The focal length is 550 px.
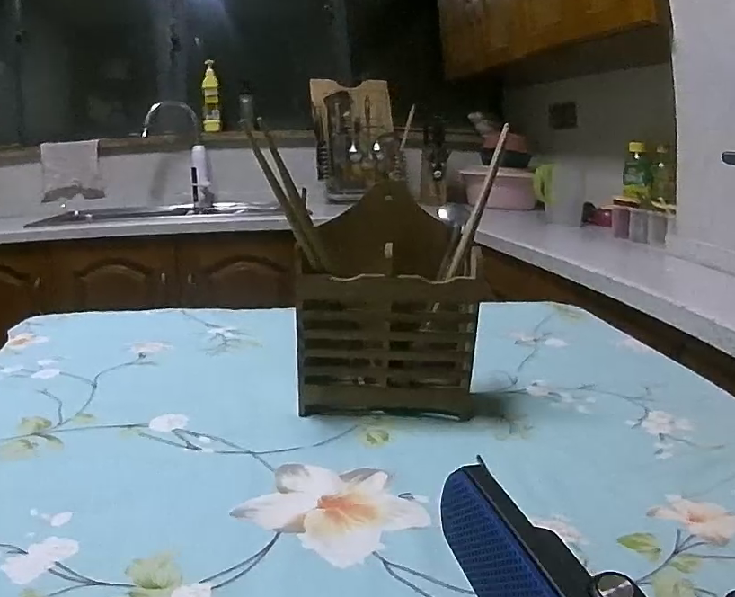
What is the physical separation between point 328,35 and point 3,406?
1.969m

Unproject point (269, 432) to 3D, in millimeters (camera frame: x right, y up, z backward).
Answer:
(-73, -103, -413)

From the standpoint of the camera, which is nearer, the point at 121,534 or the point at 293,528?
the point at 121,534

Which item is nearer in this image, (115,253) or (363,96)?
(115,253)

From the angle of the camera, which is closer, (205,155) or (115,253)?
(115,253)

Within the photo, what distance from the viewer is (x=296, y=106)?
6.587ft

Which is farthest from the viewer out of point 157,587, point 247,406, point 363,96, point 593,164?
point 363,96

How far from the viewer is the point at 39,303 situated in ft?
4.322

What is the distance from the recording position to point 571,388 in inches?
20.32

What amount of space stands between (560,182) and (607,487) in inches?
47.60

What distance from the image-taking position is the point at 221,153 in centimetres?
185.8

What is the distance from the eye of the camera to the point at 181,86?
6.306 ft

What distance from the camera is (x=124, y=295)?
1371 millimetres

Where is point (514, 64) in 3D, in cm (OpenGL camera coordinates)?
(50.0, 71.6, -160.3)

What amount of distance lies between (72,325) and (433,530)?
21.22 inches

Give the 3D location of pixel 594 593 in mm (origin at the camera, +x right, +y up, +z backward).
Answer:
(39, -44, -73)

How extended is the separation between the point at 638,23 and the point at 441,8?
117.9 cm

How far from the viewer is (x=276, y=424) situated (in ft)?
1.396

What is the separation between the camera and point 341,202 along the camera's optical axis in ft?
6.166

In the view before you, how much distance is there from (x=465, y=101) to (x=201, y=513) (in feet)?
6.958

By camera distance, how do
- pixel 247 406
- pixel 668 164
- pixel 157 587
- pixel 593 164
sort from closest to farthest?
pixel 157 587, pixel 247 406, pixel 668 164, pixel 593 164

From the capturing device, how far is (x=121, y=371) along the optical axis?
1.656 feet

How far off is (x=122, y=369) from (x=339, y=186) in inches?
55.33
